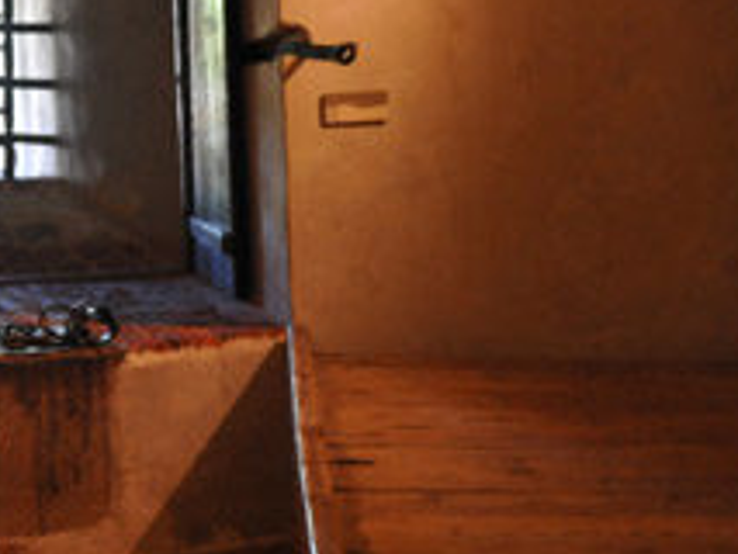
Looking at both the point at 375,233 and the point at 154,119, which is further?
the point at 154,119

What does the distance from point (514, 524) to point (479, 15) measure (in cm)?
221

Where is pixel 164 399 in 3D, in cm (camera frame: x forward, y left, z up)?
(494, 63, -38)

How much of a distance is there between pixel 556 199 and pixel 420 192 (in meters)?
0.44

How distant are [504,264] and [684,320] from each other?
614 mm

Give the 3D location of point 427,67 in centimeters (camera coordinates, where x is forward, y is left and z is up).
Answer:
(506, -18, 66)

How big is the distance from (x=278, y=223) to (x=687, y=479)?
1904 millimetres

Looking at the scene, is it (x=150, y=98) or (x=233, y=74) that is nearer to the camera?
(x=233, y=74)

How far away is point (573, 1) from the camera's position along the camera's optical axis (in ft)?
16.8

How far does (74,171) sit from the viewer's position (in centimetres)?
771

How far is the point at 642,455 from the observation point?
392 centimetres

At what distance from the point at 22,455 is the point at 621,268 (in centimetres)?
198

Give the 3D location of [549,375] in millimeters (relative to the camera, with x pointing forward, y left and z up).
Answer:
(4922, -543, -297)

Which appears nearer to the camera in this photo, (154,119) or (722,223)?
(722,223)

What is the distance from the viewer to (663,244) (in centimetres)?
522

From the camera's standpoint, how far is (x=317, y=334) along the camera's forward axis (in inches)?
200

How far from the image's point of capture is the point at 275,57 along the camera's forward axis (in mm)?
5000

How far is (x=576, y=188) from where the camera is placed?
5.18 meters

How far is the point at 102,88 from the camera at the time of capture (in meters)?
7.40

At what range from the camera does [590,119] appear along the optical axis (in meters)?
5.16

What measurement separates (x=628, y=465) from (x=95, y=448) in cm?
179
